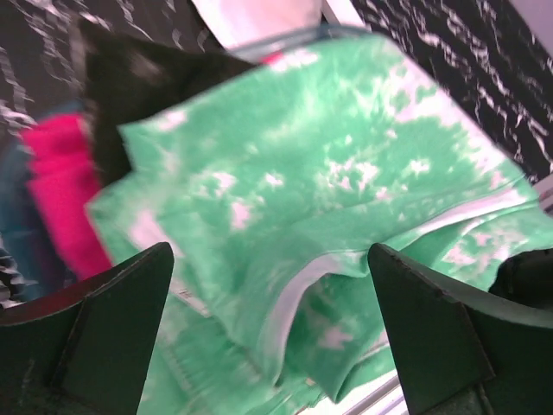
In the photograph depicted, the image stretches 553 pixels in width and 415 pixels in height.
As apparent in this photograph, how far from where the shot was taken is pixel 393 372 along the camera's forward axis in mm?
321

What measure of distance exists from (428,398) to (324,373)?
0.080 metres

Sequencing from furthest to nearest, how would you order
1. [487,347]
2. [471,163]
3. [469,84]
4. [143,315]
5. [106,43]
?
[469,84]
[471,163]
[106,43]
[143,315]
[487,347]

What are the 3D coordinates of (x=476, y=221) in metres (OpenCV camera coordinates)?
(0.123, 0.007, 0.207)

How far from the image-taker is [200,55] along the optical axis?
23.2cm

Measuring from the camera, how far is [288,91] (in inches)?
9.26

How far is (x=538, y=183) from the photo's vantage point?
1.391 feet

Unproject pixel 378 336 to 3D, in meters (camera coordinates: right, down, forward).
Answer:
(0.053, 0.067, 0.178)

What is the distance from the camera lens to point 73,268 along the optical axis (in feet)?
0.784

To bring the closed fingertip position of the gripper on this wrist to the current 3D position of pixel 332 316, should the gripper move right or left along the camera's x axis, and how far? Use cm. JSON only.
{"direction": "right", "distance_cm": 3.2}

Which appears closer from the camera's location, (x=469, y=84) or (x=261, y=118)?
(x=261, y=118)

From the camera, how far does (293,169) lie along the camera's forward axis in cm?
24.9

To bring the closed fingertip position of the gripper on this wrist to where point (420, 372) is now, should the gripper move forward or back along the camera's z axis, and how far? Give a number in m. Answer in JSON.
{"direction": "back", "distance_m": 0.048}

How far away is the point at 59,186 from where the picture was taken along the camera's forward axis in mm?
223

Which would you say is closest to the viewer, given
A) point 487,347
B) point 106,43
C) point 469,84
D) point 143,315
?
point 487,347

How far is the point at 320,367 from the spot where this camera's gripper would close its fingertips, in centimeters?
6.9

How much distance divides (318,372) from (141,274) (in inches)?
4.21

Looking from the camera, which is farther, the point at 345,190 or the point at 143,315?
the point at 345,190

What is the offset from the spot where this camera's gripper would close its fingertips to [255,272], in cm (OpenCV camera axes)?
(-1.2, 1.9, 6.0)

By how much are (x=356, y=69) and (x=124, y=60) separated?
6.33 inches

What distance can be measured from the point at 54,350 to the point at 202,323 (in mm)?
147

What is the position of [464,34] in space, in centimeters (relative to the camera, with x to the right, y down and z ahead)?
(26.3, -24.8, 46.9)

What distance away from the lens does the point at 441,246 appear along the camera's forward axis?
0.683ft

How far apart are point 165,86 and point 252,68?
0.215 ft

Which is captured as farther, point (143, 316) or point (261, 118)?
point (261, 118)

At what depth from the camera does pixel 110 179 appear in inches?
8.90

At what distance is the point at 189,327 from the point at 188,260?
1.63 inches
